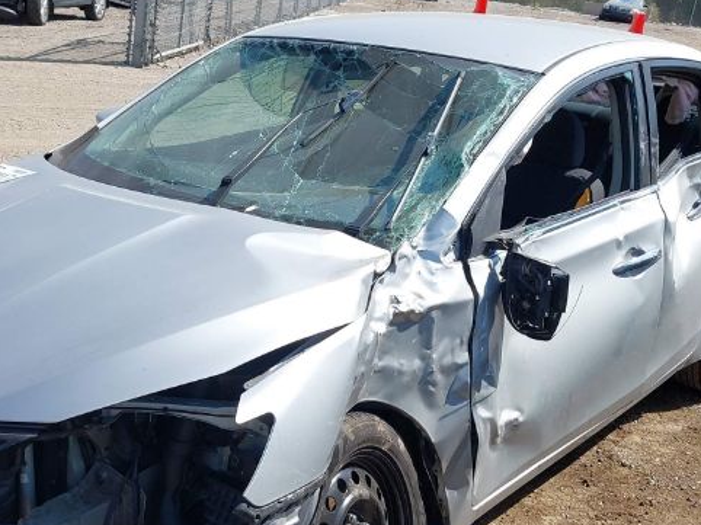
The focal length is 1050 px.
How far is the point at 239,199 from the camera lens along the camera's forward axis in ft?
11.4

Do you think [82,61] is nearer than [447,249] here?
No

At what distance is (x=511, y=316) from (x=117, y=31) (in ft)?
55.8

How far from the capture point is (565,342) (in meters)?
3.70

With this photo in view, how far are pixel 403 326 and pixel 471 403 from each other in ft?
1.44

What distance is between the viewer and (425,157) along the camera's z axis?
3526 millimetres

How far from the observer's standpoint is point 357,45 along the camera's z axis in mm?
4071

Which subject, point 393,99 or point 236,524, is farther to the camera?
point 393,99

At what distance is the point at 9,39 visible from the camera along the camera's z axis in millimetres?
16447

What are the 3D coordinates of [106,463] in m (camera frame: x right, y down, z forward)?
(-0.63, 0.52, 2.65)

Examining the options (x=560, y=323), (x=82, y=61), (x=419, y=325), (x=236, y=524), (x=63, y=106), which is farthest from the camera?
(x=82, y=61)

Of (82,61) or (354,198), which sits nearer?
(354,198)

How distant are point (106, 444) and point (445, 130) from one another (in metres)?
1.63

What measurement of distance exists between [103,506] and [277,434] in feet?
1.57

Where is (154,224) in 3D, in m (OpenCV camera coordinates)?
(-0.61, -0.12, 3.22)

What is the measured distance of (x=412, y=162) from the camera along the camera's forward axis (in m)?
3.52

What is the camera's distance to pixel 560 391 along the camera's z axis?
3725 mm

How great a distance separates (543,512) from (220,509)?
201 centimetres

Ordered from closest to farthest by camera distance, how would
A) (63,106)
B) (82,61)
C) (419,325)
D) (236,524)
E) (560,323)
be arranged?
(236,524) < (419,325) < (560,323) < (63,106) < (82,61)

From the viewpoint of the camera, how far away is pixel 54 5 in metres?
18.8

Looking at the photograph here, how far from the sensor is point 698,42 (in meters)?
40.6

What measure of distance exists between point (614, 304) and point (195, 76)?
194 centimetres

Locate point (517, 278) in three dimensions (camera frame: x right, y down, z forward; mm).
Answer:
(509, 51, 3276)
